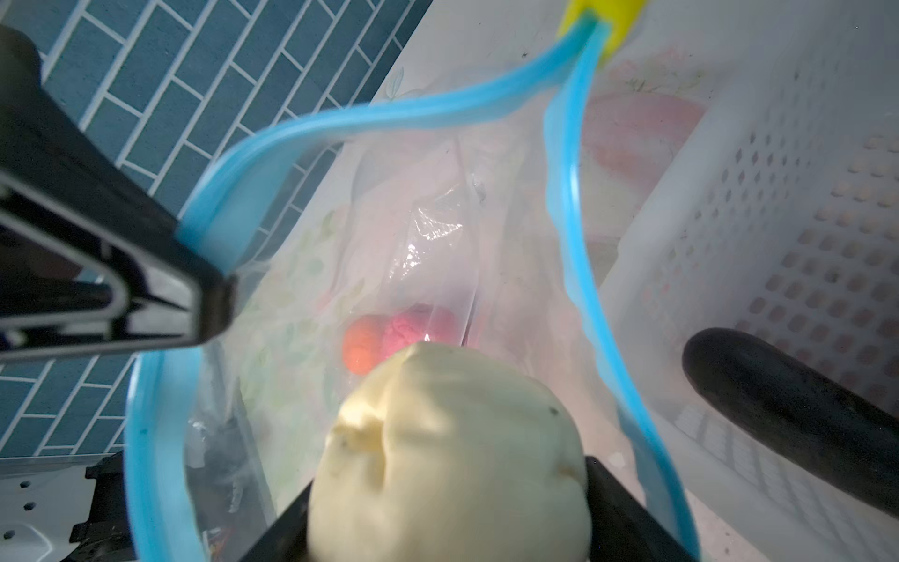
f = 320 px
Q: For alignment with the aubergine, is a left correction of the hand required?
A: no
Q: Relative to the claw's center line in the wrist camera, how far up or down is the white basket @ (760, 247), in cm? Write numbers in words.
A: two centimetres up
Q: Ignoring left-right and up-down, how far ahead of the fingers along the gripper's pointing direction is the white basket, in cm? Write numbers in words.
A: thirteen centimetres
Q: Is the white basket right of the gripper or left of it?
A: right
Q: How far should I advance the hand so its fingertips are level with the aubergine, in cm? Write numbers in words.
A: four centimetres
